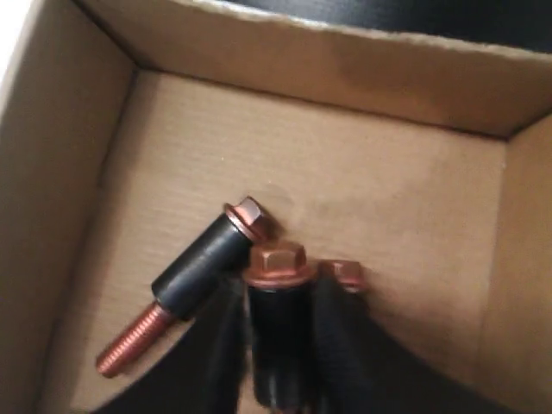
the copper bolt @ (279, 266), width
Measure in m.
0.015 meters
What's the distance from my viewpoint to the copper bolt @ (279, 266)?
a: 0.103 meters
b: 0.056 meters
a
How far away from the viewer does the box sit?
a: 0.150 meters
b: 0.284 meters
a
